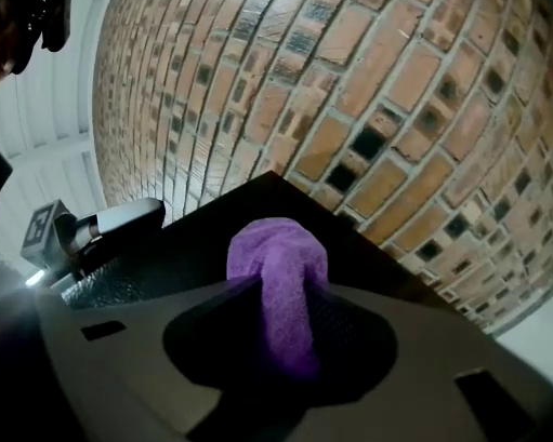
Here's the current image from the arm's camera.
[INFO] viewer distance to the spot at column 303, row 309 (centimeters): 10.3
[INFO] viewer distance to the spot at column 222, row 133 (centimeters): 31.4
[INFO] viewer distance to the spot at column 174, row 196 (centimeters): 51.3
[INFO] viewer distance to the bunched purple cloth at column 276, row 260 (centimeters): 10.6
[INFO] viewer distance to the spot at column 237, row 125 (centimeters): 29.1
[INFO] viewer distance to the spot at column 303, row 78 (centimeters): 20.1
